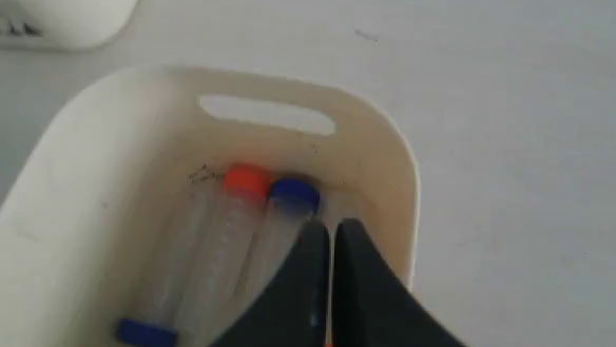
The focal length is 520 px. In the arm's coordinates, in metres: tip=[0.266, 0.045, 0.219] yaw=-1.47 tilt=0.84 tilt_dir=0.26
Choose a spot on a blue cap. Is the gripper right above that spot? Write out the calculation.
Blue cap: at (292, 194)
Spot straight below the gripper: (388, 337)
Error right in the picture ≈ -0.059 m
Error up in the picture ≈ 0.084 m
Picture right, in the arm's axes = (cos(yaw), sin(yaw)) = (cos(-1.47), sin(-1.47)) = (0.101, -0.995)
Picture up, in the arm's axes = (-sin(yaw), cos(yaw)) = (0.995, 0.101)
Move = error right × picture right + error up × picture up = -0.059 × (0.101, -0.995) + 0.084 × (0.995, 0.101) = (0.078, 0.067) m
Target = tip + move = (0.266, 0.045) + (0.078, 0.067) = (0.344, 0.112) m
Distance to move = √(0.078² + 0.067²) = 0.103 m
Lined up (within 0.02 m)? 0.103 ≥ 0.02, so no
